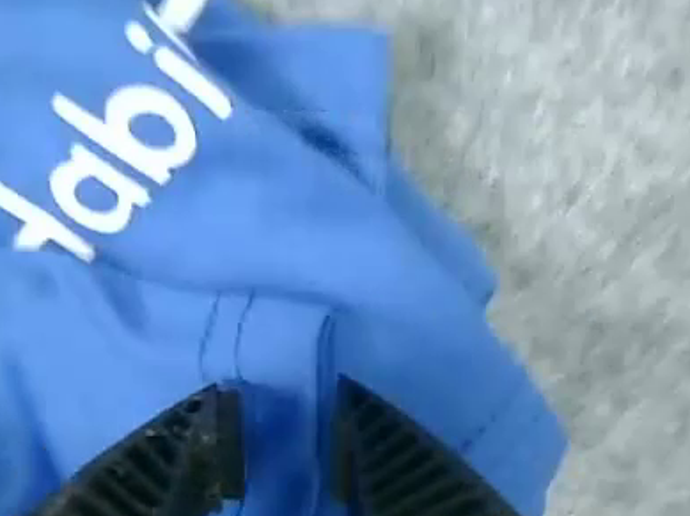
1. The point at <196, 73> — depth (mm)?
Close to 133 mm.
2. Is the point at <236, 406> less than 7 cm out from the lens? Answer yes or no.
No.
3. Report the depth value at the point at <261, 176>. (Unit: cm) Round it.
14 cm from the camera.
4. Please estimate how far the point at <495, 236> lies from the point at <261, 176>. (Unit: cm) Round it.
Just about 5 cm.
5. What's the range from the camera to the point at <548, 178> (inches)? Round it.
The depth is 6 in.
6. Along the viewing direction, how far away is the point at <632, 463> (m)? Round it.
Somewhere near 0.18 m.
